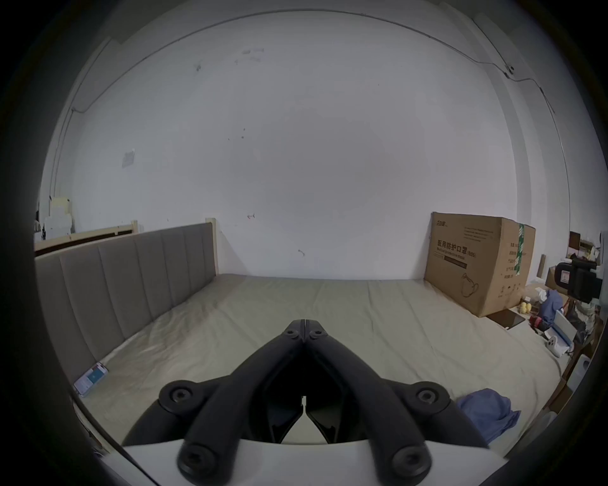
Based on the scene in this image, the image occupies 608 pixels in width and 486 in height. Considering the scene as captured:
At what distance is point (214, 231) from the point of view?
1121mm

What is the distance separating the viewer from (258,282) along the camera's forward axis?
1.049 m

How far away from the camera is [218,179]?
1.076 m

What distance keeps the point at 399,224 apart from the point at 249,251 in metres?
1.018

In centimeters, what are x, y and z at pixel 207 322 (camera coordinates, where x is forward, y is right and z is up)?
(59.1, -37.7, -30.8)

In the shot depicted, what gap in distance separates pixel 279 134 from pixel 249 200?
0.480 metres

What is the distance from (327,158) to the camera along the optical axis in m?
1.038

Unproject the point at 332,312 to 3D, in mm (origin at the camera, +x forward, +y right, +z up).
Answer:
(736, 124, -301)

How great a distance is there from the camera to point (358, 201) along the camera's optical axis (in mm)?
1080

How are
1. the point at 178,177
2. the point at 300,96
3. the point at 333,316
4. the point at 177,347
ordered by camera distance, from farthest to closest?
the point at 178,177 > the point at 300,96 > the point at 333,316 > the point at 177,347

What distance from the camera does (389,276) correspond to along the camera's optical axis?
1.158 metres

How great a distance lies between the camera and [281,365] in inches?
2.63

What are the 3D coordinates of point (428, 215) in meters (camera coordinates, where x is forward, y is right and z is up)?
(1.074, 0.881, 0.201)

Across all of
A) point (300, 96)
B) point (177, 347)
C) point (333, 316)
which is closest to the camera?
point (177, 347)

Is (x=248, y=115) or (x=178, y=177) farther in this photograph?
(x=178, y=177)

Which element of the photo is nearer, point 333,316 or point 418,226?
point 333,316

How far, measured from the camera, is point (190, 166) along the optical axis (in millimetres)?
1062

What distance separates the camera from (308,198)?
3.564ft

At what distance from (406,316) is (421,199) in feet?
2.719

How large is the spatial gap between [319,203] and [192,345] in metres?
0.977

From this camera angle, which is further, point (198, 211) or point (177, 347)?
point (198, 211)

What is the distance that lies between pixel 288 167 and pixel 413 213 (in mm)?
892

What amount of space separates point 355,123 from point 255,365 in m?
1.304
